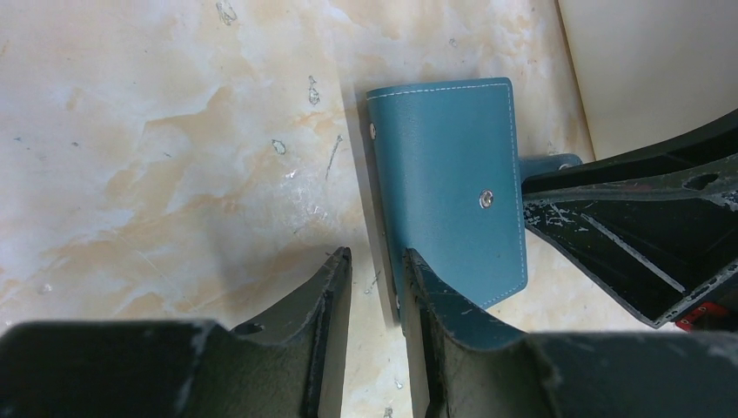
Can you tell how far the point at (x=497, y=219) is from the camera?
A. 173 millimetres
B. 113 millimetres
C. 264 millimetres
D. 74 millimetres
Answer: A
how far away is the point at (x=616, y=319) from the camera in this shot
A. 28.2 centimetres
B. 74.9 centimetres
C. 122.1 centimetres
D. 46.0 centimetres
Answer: A
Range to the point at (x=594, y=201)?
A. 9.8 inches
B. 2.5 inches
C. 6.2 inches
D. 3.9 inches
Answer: C
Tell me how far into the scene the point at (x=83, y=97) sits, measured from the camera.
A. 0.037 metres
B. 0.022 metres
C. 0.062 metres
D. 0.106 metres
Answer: D
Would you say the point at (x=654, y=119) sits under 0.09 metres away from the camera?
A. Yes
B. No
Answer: B
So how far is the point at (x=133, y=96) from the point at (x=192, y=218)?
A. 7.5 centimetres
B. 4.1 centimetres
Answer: B
